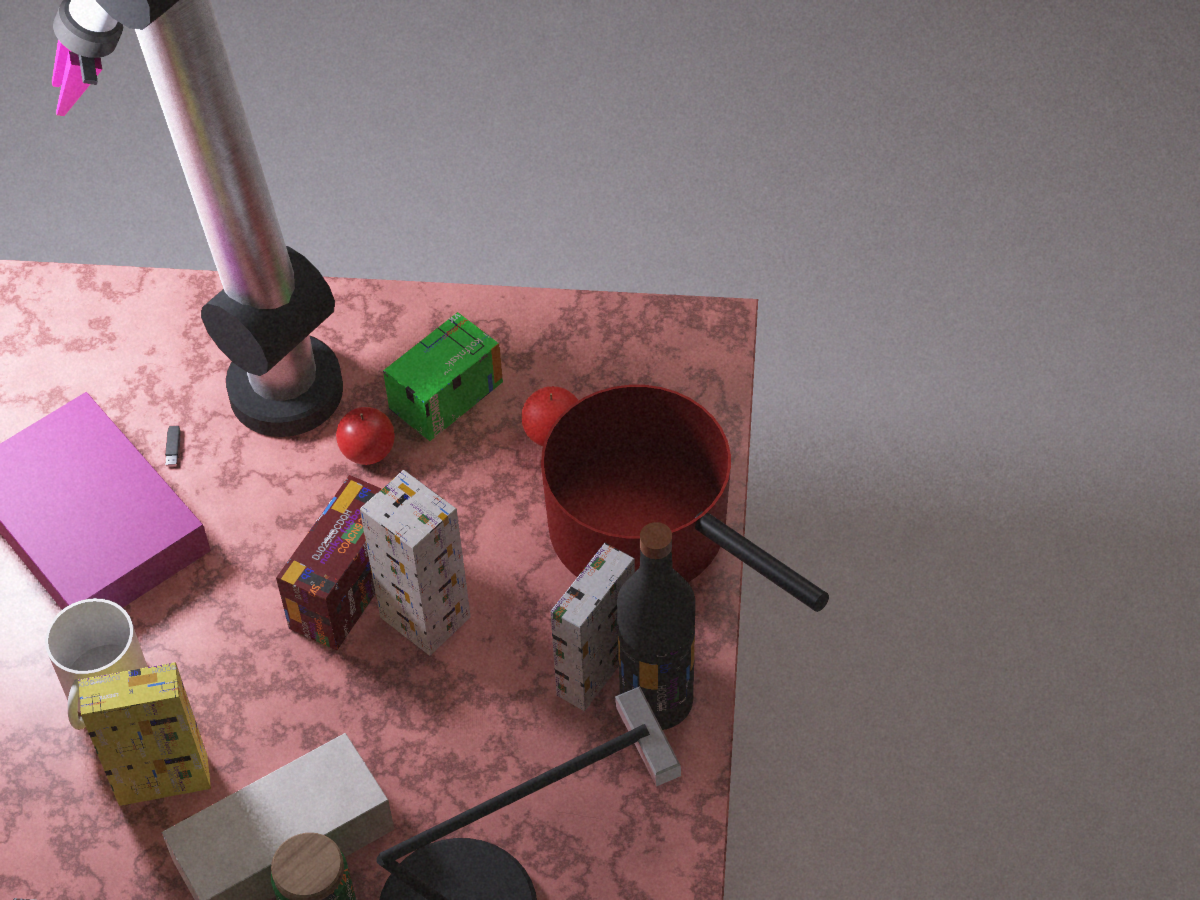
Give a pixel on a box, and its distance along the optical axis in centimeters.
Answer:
(274, 814), 219.1 centimeters

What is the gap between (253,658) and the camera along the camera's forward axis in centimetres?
237.1

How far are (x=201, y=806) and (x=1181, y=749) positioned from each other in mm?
1424

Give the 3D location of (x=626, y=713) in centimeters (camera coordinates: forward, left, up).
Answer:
(207.0, -2.4, -24.2)

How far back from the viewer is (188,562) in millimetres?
2438

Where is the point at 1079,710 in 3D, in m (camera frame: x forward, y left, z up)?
(3.092, -0.657, -0.357)

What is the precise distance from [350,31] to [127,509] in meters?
1.685

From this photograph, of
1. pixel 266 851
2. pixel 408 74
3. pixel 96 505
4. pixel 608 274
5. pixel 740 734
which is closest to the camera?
pixel 266 851

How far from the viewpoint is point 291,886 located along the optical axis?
2082mm

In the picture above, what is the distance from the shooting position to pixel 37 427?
2.492 metres

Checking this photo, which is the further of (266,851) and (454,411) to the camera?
(454,411)

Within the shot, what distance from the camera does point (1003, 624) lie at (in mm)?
3175

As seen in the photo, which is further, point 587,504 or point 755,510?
point 755,510

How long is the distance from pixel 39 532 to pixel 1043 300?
5.691 ft

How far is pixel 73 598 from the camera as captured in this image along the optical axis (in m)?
2.359

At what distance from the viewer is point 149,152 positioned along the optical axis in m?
3.751

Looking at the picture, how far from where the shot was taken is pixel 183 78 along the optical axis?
2.159 m

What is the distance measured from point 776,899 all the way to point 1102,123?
4.959 feet
